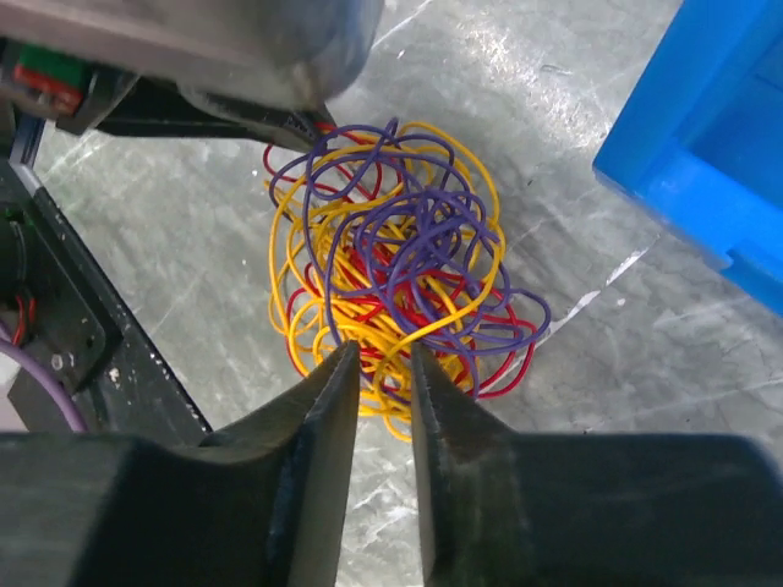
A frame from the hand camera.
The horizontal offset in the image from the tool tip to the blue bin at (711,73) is 63 millimeters right.
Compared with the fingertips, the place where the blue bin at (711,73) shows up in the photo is higher.
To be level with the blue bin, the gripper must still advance 6 millimeters.
